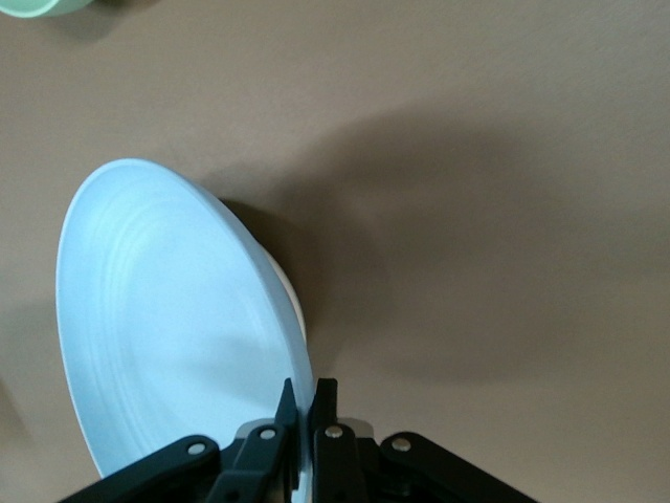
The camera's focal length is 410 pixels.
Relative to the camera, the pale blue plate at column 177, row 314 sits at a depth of 0.216 m.
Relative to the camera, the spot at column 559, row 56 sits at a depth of 0.214 m.
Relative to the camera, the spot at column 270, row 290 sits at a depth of 0.141 m.
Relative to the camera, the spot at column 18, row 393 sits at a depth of 0.558 m.
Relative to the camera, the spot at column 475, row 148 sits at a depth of 0.245 m.
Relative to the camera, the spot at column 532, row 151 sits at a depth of 0.234 m.
